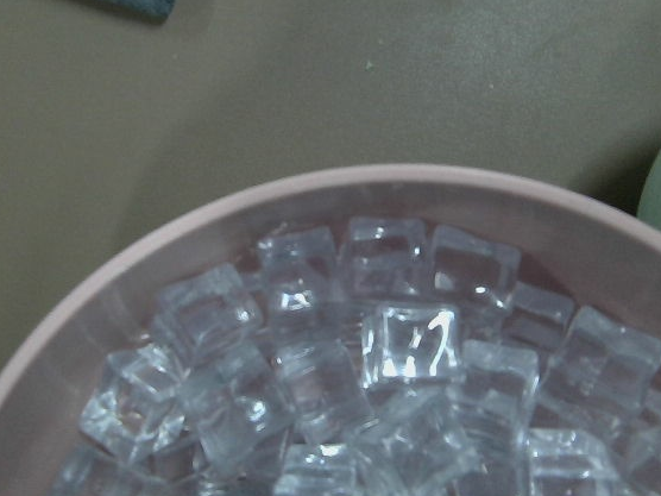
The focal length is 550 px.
Find the distance between the point at 347,117 and the camera. Give it in cm. Round it.
Somewhere near 21 cm.
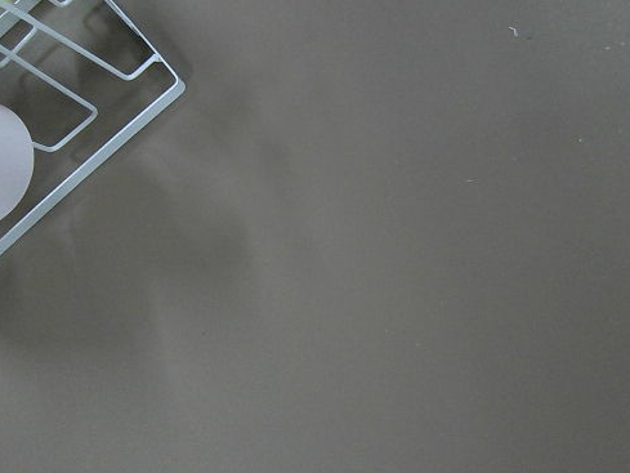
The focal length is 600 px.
Find the distance between the point at 105,111 and the camera. Give it in cm. Round it.
Somewhere near 42 cm.
